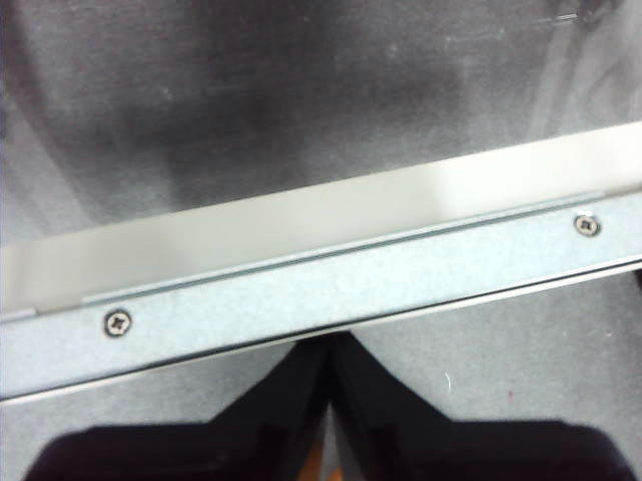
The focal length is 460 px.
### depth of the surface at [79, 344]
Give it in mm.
107 mm

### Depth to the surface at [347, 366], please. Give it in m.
0.100 m

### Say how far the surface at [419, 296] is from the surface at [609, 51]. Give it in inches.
7.8 in

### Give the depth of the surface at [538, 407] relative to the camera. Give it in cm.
24.6 cm

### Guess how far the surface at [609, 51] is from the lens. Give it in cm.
22.4 cm

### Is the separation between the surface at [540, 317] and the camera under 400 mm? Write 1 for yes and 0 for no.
1

